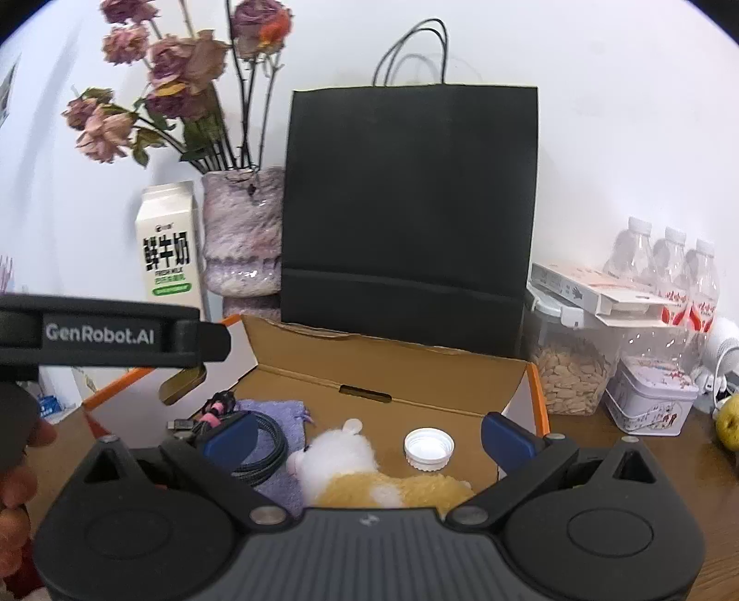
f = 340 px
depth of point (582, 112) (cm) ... 29.8
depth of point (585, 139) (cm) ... 31.1
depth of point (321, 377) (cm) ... 38.1
